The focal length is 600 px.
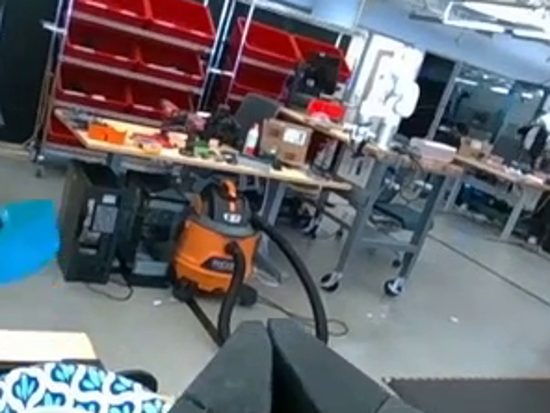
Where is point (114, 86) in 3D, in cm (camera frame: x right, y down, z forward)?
(-123.6, -91.5, 454.7)

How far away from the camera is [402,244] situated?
437.7 centimetres

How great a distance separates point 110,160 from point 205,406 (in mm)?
3344

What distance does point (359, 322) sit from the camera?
3668 millimetres

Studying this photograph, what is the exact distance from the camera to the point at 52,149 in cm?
441.0

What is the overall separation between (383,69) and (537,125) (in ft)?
9.321

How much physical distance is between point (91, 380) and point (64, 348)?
0.450m

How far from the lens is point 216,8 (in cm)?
503.2

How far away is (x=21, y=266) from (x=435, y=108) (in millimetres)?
5852

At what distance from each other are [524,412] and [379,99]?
1.911 m

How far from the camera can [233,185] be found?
3.398 metres

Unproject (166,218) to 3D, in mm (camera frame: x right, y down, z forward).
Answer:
(-595, 67, 3226)

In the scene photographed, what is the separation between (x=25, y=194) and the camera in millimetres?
3876

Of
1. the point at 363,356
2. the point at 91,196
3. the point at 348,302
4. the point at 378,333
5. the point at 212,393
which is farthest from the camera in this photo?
the point at 348,302

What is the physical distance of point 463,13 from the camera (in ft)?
19.550

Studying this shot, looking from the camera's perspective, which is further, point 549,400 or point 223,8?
point 223,8

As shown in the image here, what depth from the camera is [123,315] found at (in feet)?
9.348

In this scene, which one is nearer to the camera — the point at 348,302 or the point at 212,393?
the point at 212,393

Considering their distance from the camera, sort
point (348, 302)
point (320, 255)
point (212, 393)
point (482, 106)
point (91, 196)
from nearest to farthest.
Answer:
point (212, 393) → point (91, 196) → point (348, 302) → point (320, 255) → point (482, 106)

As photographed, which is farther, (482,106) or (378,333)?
(482,106)

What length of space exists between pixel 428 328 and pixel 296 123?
1.592 meters

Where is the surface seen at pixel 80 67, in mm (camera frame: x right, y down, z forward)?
(-1450, -1029, 4397)

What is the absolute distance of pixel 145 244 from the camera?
10.636 feet
